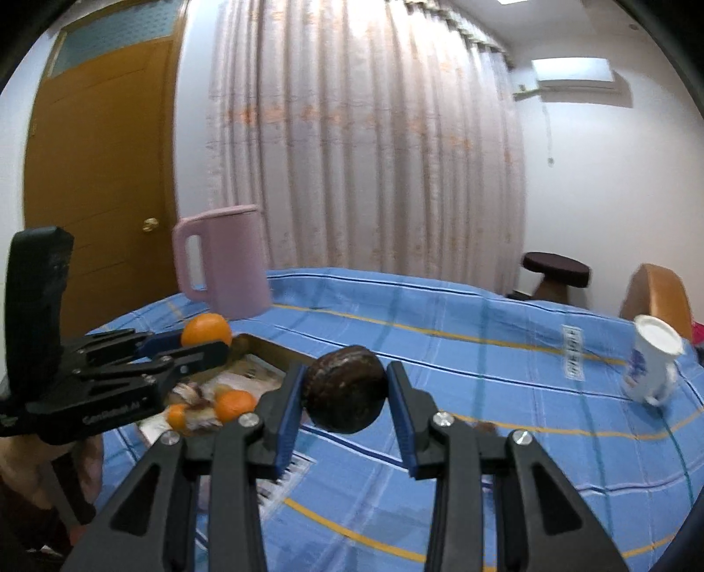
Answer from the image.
Estimate the distance that separates the surface at (320, 331) and the surface at (294, 149).
A. 27.8 cm B. 51.8 cm C. 96.4 cm
C. 96.4 cm

Is it the surface at (258, 200) or the surface at (544, 427) that's farther from the camera?
A. the surface at (258, 200) B. the surface at (544, 427)
A. the surface at (258, 200)

Say how far the surface at (508, 360) is from the surface at (485, 220).
A. 131.1 cm B. 186.7 cm
B. 186.7 cm

Identify whichever of the surface at (485, 220) and the surface at (320, 331) lies farther from the camera.
A. the surface at (320, 331) B. the surface at (485, 220)
B. the surface at (485, 220)

If I'm looking through this camera, how far away is the surface at (321, 398)?
A. 5.2 cm B. 10.0 cm C. 37.4 cm D. 19.4 cm
B. 10.0 cm

What's the depth to the surface at (508, 360)?
A. 19.0 cm B. 32.2 cm
B. 32.2 cm

How much distance separates the camera from the surface at (294, 149)?
A. 105.4 cm B. 198.2 cm C. 700.8 cm D. 372.7 cm
A. 105.4 cm

Next, the distance between the surface at (321, 398) and the surface at (544, 427).
A. 26.4 cm B. 108.0 cm C. 53.4 cm D. 218.5 cm
A. 26.4 cm

